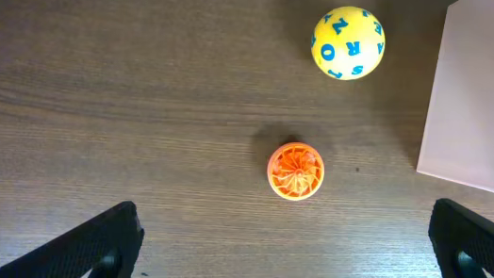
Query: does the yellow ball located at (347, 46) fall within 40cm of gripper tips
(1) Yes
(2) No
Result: (1)
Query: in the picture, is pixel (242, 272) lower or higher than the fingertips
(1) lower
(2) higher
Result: (1)
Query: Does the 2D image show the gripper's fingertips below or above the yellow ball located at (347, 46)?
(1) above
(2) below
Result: (2)
